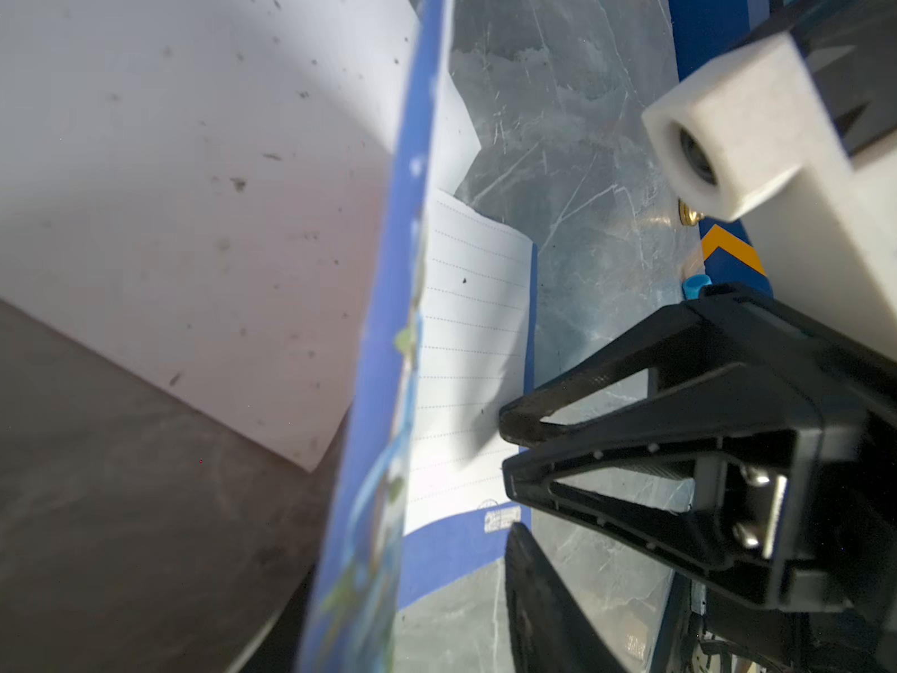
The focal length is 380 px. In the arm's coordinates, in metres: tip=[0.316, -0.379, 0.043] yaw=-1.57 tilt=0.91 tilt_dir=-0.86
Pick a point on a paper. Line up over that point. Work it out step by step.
Paper: at (477, 281)
Spot straight below the gripper: (385, 519)
Offset right in the image ≈ 0.043 m
Offset up in the image ≈ 0.071 m
Image right, in the arm's axes = (cos(yaw), sin(yaw)) = (cos(-1.57), sin(-1.57)) = (0.001, -1.000)
Image up, in the arm's axes = (-sin(yaw), cos(yaw)) = (1.000, 0.001)
Move = offset right × image right + offset up × image up = 0.043 × (0.001, -1.000) + 0.071 × (1.000, 0.001) = (0.071, -0.043) m
Goal = tip + move = (0.316, -0.379) + (0.071, -0.043) = (0.387, -0.422) m
Distance to move = √(0.071² + (-0.043)²) = 0.083 m
Lined up before the move (within 0.02 m)? 0.083 ≥ 0.02, so no
